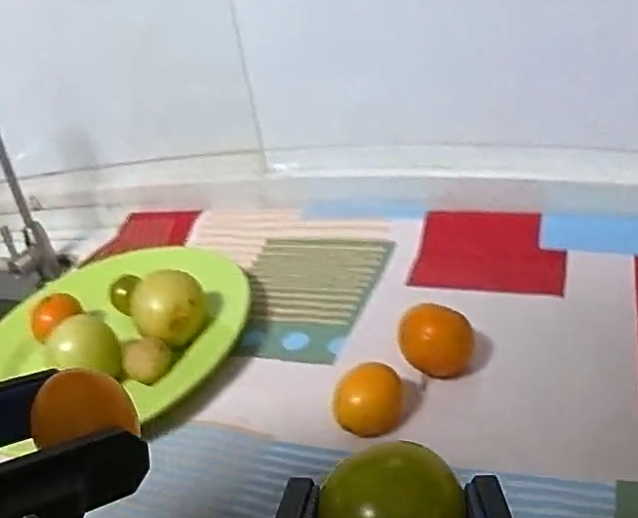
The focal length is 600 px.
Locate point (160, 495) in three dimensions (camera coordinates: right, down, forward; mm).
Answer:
(-80, 113, 272)

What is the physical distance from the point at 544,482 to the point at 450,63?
0.293 meters

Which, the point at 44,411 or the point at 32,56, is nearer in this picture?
the point at 44,411

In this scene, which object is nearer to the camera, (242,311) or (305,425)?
(305,425)

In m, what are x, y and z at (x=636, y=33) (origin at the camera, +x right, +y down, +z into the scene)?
(0.205, -0.158, 0.342)

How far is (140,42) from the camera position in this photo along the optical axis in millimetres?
490

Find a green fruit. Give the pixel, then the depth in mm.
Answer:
(393,515), 98 mm

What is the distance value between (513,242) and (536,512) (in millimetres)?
214

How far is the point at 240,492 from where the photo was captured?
26.5cm

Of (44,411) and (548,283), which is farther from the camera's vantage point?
(548,283)

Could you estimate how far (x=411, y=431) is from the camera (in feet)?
0.913

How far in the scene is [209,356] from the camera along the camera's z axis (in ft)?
1.105

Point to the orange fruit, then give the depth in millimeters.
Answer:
(83, 405), 143 millimeters

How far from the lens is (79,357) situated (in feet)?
1.082

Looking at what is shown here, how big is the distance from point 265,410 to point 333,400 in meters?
0.046

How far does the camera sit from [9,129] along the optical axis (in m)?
0.608

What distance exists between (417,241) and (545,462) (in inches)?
8.27

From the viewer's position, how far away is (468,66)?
1.324 ft

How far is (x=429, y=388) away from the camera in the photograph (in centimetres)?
30.2
